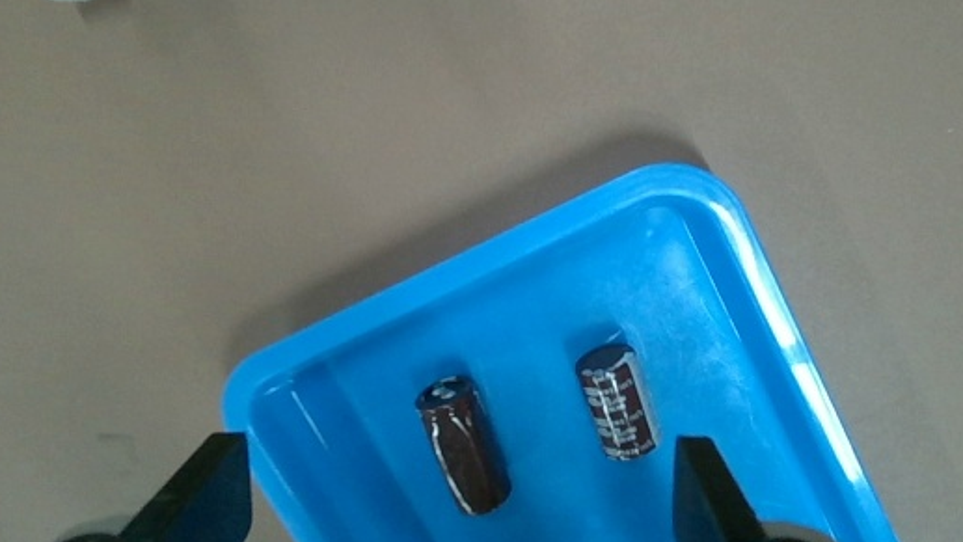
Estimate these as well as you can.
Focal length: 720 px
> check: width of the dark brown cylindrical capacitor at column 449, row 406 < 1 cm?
no
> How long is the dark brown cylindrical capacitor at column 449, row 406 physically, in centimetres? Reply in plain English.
Looks like 6.7 cm.
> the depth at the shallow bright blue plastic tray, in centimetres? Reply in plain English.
The shallow bright blue plastic tray sits about 34.2 cm away.
